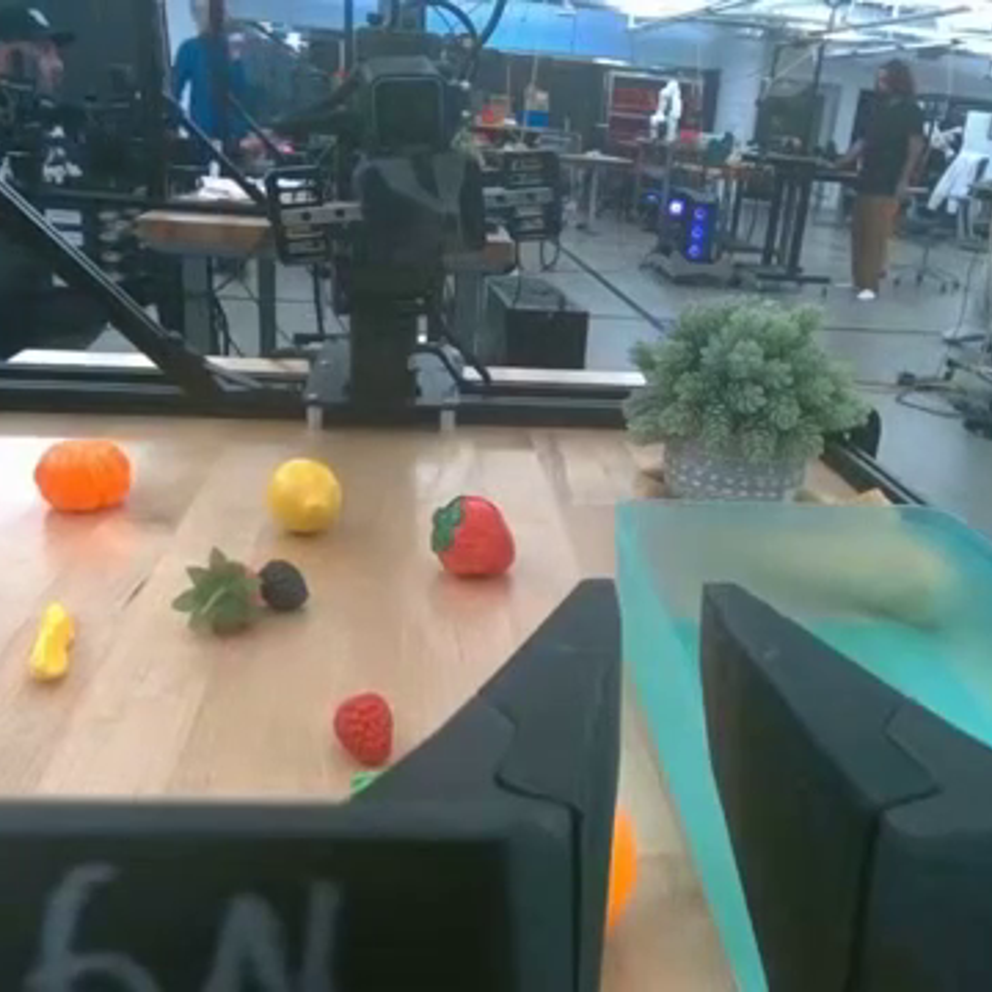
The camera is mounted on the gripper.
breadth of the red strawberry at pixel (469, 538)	4cm
